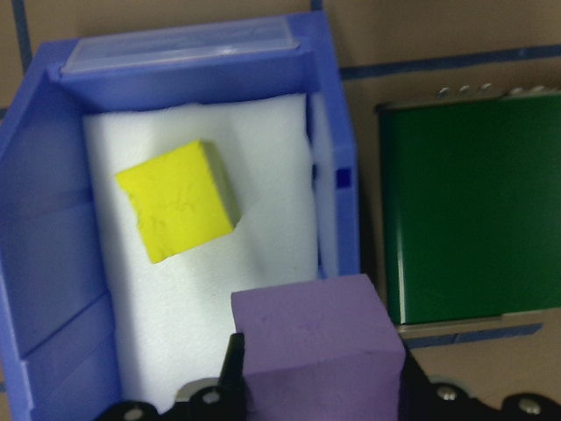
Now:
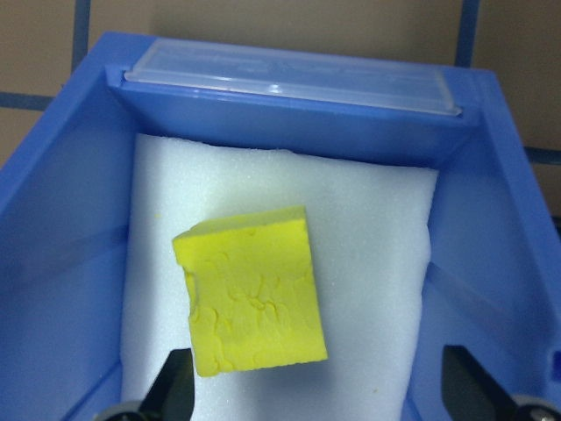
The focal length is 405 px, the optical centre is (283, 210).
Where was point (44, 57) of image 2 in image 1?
out of view
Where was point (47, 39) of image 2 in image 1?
out of view
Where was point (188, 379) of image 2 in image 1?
on the gripper
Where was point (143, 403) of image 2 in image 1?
on the gripper
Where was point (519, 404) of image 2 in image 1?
on the gripper
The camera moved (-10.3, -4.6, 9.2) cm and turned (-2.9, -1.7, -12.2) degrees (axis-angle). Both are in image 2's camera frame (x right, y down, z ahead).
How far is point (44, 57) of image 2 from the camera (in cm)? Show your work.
In image 1: out of view, so can't triangulate
Estimated depth ≈ 25.3 cm
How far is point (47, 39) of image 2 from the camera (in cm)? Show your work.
In image 1: out of view, so can't triangulate
Estimated depth ≈ 25.2 cm
